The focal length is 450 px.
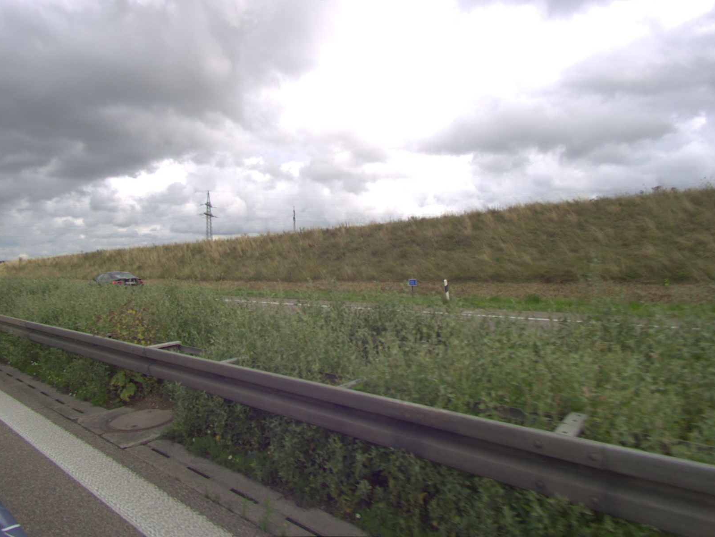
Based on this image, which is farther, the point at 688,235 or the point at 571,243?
the point at 571,243

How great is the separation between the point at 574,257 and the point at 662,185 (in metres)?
6.29

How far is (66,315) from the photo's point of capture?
7006mm

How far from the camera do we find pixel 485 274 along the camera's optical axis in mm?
23120

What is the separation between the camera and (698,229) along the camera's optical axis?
20.0 m

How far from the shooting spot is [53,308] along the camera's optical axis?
7.73 metres

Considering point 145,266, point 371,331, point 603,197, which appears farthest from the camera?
point 145,266

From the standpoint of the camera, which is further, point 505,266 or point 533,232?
point 533,232

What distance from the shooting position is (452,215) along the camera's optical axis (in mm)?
30114

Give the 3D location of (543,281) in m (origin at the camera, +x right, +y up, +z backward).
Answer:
(8.59, -0.58, -21.34)

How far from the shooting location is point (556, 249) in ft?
74.6

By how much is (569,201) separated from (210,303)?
79.1 feet

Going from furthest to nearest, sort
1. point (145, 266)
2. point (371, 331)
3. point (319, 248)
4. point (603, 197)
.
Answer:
point (145, 266) > point (319, 248) > point (603, 197) > point (371, 331)

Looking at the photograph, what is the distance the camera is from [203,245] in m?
46.8

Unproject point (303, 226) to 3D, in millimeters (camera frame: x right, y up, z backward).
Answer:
(-4737, 3514, -38335)

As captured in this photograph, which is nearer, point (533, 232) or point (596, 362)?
point (596, 362)

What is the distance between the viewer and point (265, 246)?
3945 cm

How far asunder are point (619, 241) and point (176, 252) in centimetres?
4350

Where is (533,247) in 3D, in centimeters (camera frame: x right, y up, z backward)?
(906, 107, -2367)

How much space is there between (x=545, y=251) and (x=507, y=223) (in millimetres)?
4244

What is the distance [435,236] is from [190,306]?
2359 centimetres

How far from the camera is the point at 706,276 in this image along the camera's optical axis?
58.5 feet

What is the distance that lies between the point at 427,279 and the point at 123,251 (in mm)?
51615
